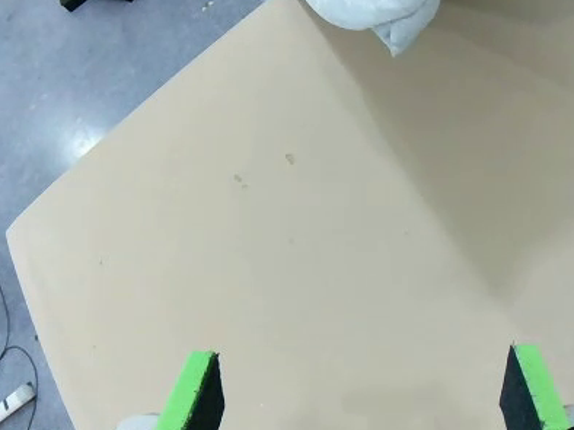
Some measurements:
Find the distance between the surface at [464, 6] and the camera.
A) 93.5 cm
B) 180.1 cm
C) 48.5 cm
C) 48.5 cm
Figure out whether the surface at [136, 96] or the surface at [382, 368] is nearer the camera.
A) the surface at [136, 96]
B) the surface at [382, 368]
B) the surface at [382, 368]
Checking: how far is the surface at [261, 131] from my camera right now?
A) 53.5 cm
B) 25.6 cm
A) 53.5 cm
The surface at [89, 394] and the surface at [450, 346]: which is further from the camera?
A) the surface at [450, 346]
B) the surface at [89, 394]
B) the surface at [89, 394]
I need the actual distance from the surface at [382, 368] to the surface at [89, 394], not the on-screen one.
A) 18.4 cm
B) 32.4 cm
B) 32.4 cm
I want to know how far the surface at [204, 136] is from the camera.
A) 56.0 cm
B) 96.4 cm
A) 56.0 cm
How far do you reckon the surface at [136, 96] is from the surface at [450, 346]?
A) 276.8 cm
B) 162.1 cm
B) 162.1 cm
